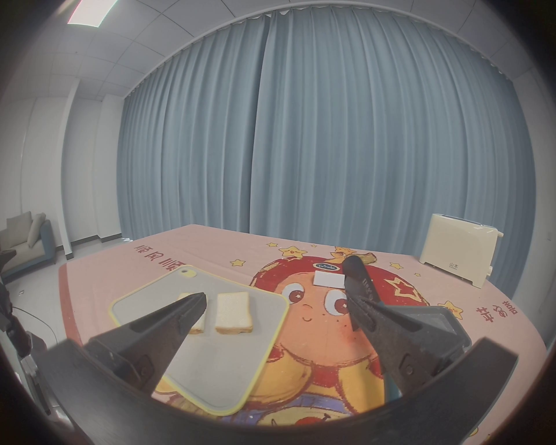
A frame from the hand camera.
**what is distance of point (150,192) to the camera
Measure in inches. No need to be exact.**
approximately 61 inches

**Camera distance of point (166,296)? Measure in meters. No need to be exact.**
approximately 0.21 meters

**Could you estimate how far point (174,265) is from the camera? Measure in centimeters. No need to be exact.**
approximately 31 centimeters

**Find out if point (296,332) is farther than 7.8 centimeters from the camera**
yes

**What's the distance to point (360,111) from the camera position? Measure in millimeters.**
approximately 764 millimeters

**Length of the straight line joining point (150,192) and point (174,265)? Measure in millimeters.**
approximately 1906 millimeters

